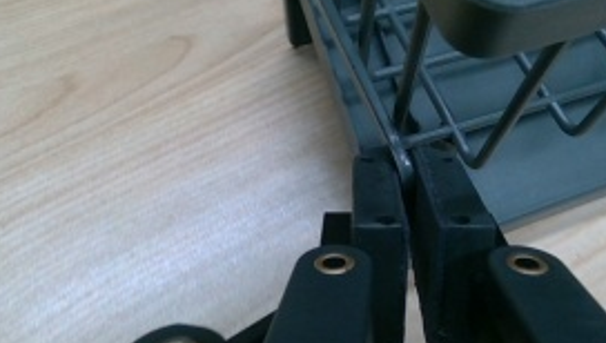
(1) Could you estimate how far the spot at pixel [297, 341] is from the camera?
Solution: About 2.2 inches.
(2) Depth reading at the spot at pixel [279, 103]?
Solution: Estimated at 6.7 inches.
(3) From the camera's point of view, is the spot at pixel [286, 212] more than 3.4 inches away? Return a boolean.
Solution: true
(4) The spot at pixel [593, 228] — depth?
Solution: Looks like 5.8 inches.
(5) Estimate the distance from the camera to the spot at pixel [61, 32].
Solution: The camera is 7.3 inches from the spot at pixel [61, 32].
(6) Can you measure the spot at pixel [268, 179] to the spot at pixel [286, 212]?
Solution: It's about 0.5 inches.
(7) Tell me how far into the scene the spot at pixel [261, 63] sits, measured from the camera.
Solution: Around 7.0 inches.
